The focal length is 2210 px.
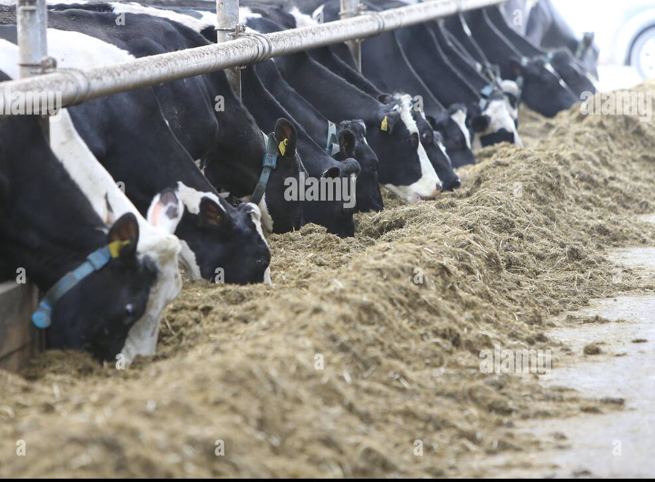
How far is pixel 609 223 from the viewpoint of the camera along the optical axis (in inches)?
550

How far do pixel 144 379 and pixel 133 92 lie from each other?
3.88 metres

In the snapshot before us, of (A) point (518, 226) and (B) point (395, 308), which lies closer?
(B) point (395, 308)

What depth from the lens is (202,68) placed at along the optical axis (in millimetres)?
10569

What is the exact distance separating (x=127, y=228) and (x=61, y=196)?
1.67 ft

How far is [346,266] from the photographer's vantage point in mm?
9760

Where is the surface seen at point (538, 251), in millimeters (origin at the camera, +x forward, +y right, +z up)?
(11989, 1142, -56)

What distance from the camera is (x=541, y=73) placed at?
76.5 feet

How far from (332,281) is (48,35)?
246 centimetres

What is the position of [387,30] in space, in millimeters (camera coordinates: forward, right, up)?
(17019, 464, 1620)

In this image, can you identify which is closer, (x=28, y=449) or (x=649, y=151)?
(x=28, y=449)

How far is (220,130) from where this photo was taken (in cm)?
1238

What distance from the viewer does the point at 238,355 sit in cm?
689

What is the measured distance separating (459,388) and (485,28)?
56.7ft

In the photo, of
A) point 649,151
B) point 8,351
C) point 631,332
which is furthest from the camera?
point 649,151

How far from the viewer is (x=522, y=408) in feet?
25.3

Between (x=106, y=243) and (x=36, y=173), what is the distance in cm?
44

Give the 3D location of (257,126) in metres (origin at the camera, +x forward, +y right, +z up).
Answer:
(13.20, -0.42, 0.69)

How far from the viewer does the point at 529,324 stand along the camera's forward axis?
32.3 ft

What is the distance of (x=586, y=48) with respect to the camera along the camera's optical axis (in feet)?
96.5

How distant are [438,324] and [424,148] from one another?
7261 millimetres
